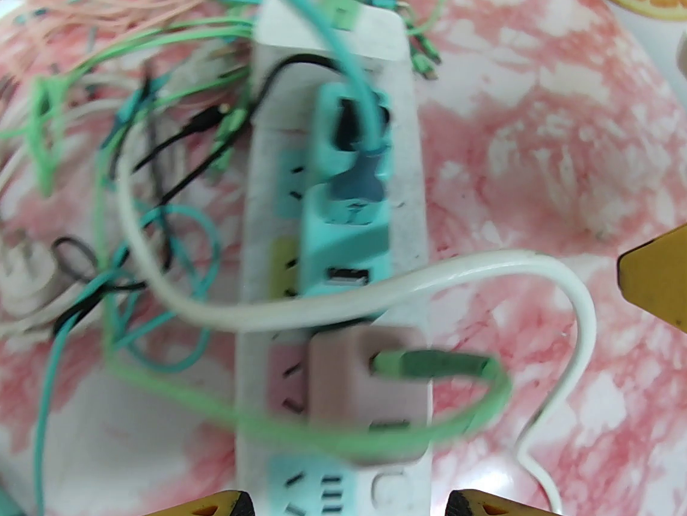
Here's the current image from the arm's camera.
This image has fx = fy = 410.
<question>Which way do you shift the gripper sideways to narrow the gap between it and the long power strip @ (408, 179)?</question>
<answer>right</answer>
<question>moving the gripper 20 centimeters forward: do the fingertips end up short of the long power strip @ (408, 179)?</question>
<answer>nope</answer>
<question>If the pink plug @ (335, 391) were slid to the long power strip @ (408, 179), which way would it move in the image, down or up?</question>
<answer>up</answer>
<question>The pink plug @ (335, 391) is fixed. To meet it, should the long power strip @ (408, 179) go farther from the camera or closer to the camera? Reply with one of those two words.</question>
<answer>closer</answer>
